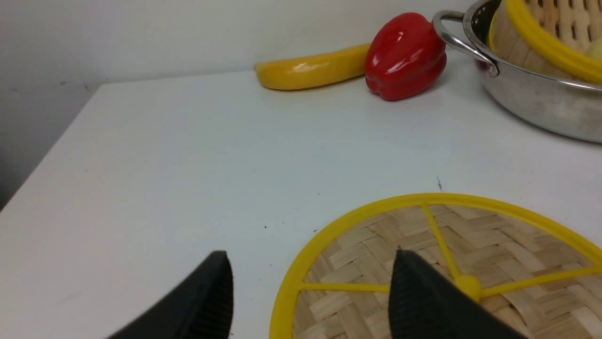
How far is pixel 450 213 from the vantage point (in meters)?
0.300

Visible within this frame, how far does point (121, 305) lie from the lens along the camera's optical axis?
0.912 ft

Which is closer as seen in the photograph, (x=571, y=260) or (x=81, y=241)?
(x=571, y=260)

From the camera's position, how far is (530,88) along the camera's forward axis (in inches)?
13.57

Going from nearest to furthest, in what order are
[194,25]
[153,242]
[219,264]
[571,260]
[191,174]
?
[219,264], [571,260], [153,242], [191,174], [194,25]

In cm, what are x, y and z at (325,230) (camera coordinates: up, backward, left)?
(-4.0, -30.5, -1.7)

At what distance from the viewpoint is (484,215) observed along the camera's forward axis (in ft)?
0.967

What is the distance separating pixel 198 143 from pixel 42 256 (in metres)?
0.163

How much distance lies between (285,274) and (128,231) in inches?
5.29

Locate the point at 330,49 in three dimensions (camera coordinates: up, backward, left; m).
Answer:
(0.155, -0.526, -0.035)

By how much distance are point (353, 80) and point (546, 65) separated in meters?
0.198

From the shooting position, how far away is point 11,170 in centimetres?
61.5

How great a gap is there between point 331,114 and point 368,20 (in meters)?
0.144

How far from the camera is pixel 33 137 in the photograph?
58.1 cm

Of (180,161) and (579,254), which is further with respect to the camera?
(180,161)

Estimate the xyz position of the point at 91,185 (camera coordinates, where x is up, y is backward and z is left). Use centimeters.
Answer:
(-1.0, -38.1, 18.8)

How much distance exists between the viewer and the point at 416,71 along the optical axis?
1.362ft

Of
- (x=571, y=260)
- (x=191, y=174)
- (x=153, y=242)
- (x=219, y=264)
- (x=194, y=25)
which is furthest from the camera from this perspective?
(x=194, y=25)

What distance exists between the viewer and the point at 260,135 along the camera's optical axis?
0.419m

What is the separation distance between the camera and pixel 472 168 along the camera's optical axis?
0.349 meters

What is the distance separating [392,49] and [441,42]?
0.151ft

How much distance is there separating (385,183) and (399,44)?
15.3 centimetres

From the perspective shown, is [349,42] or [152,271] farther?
[349,42]
